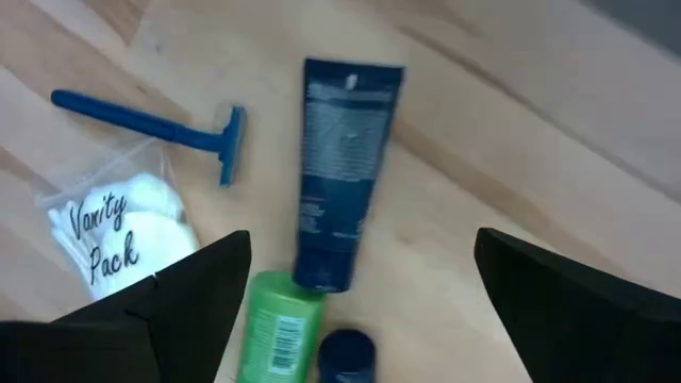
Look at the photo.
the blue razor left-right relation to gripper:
Left
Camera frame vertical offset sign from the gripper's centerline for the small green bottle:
Down
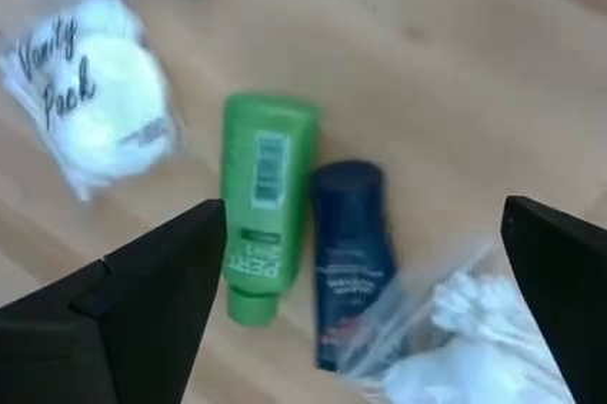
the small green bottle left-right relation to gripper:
Left
